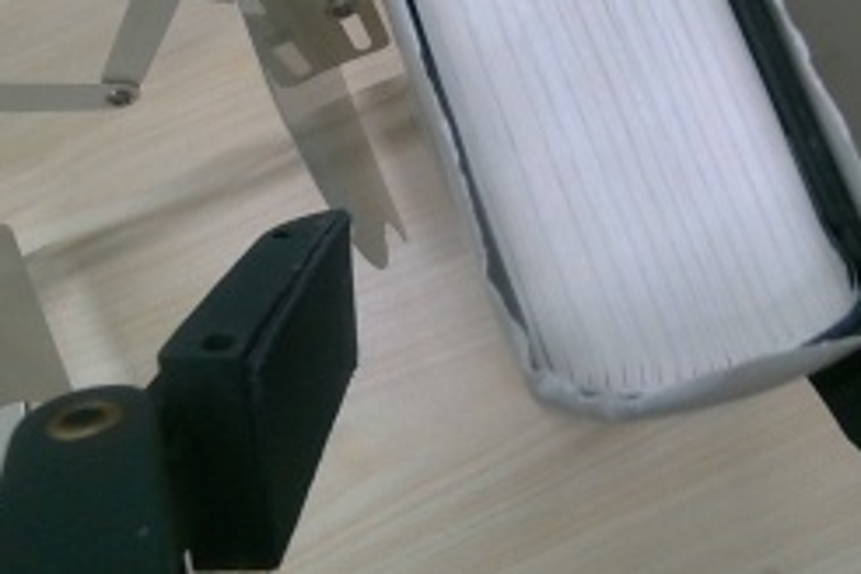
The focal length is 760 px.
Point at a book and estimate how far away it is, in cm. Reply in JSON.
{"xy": [687, 274], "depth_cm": 7.8}
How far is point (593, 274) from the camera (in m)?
0.079
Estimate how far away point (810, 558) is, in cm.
26.0
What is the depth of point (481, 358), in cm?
28.0
